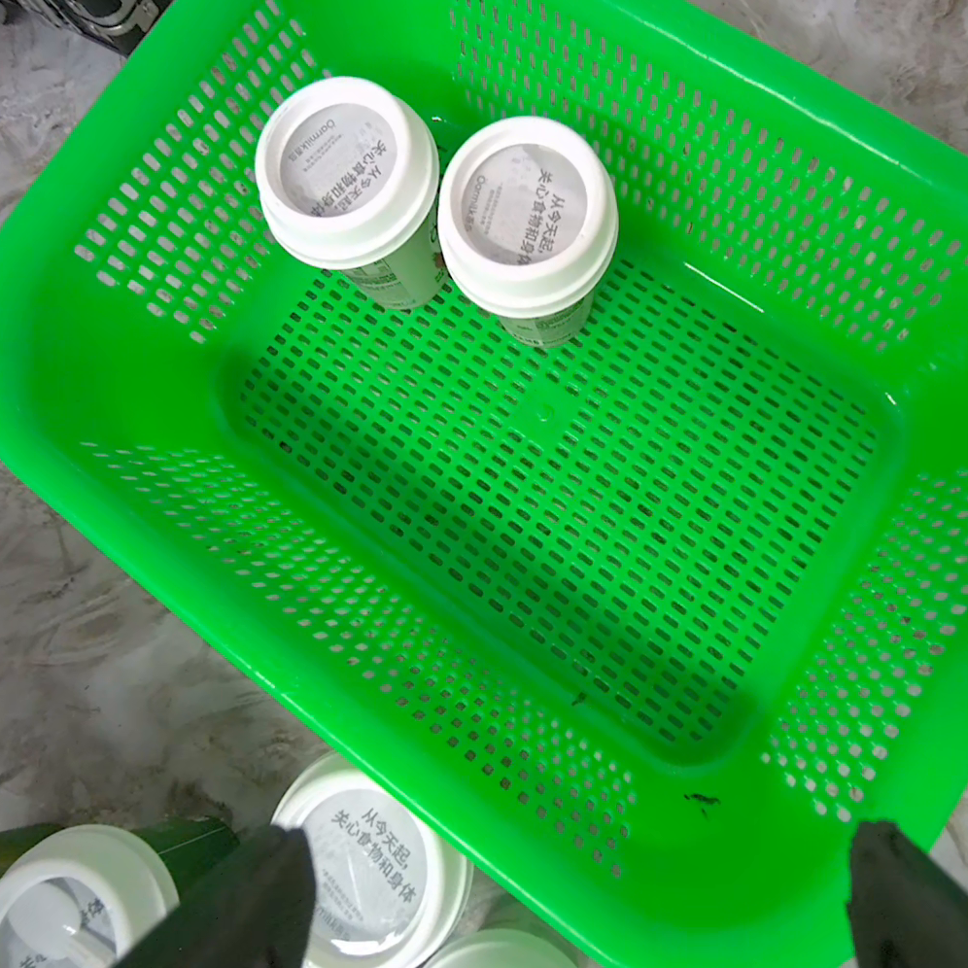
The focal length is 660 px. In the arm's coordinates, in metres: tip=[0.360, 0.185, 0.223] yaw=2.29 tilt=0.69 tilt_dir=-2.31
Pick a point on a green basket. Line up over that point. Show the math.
Green basket: at (655, 582)
Spot straight below the gripper: (624, 716)
Error right in the picture ≈ 0.013 m
Error up in the picture ≈ 0.055 m
Picture right, in the arm's axes = (cos(yaw), sin(yaw)) = (cos(2.29), sin(2.29)) = (-0.659, 0.752)
Picture up, in the arm's axes = (-sin(yaw), cos(yaw)) = (-0.752, -0.659)
Move = error right · picture right + error up · picture up = 0.013 · (-0.659, 0.752) + 0.055 · (-0.752, -0.659) = (-0.050, -0.026) m
New position = tip + move = (0.360, 0.185) + (-0.050, -0.026) = (0.310, 0.159) m
Length of the move = √((-0.050)² + (-0.026)²) = 0.056 m
Lined up already (within 0.02 m)? 0.056 ≥ 0.02, so no
